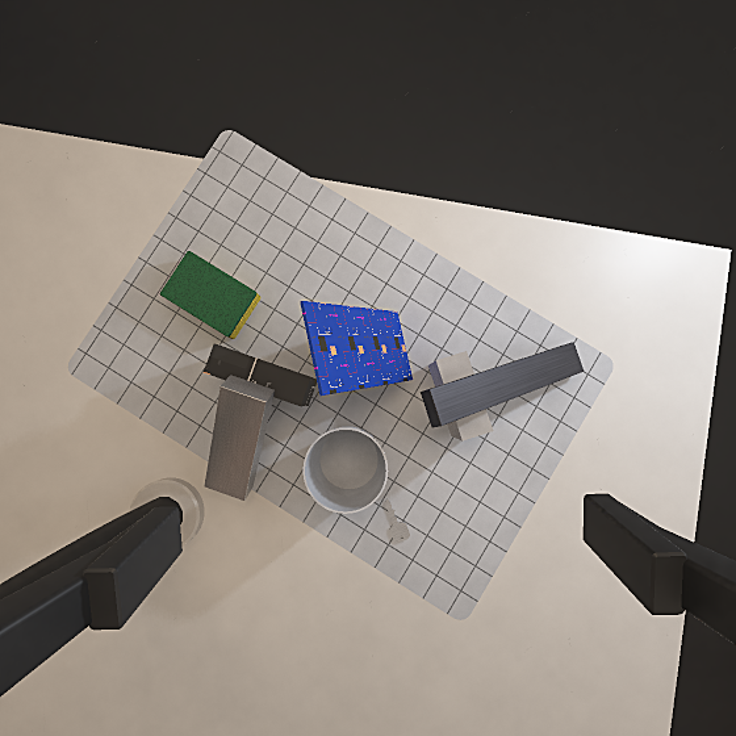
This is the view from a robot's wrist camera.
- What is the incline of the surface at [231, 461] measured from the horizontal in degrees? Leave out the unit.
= 32
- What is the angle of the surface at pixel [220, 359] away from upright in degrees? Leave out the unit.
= 90
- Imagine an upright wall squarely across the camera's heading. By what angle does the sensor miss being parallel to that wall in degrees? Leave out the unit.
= 86
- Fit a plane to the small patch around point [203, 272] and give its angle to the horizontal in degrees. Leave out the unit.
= 0
